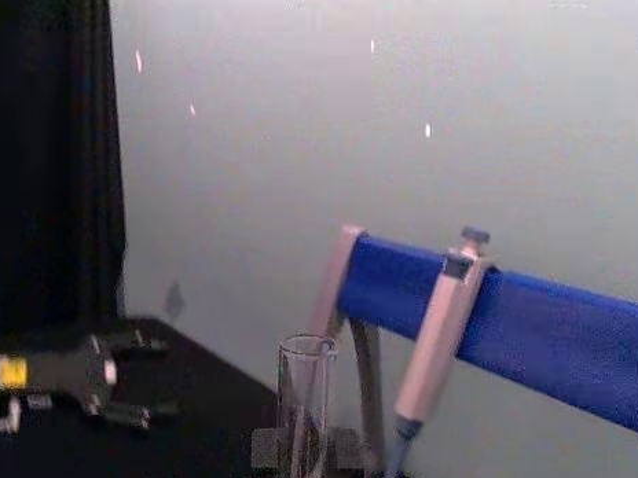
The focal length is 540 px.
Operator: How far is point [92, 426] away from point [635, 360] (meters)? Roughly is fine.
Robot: 0.54 meters
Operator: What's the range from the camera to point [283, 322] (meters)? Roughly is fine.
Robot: 0.72 meters
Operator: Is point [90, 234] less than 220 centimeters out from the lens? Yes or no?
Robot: yes
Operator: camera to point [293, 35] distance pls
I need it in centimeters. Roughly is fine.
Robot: 66 centimeters
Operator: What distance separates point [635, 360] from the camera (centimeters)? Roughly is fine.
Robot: 31 centimeters
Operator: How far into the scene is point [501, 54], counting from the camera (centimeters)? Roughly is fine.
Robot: 48 centimeters
